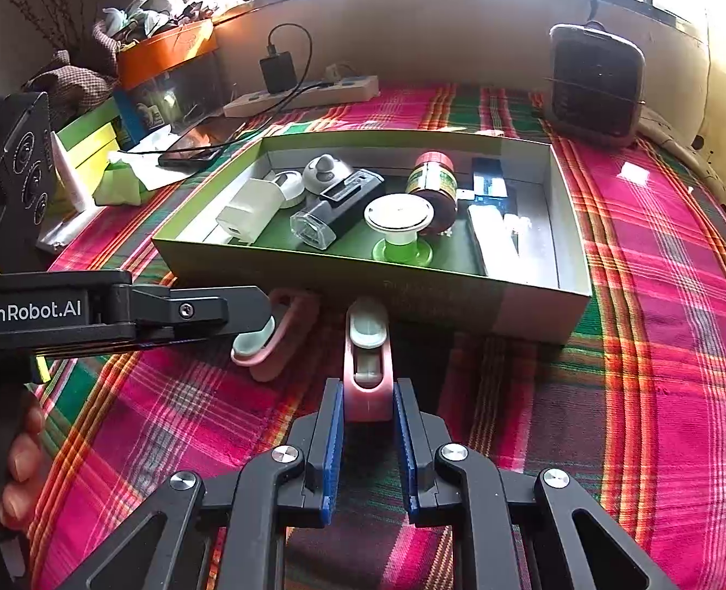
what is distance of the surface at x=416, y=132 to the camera 0.229 m
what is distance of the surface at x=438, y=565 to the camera 0.086 m
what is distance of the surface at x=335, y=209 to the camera 0.196 m
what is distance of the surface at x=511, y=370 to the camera 0.133 m
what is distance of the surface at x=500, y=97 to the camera 0.400 m
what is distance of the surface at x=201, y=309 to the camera 0.109 m
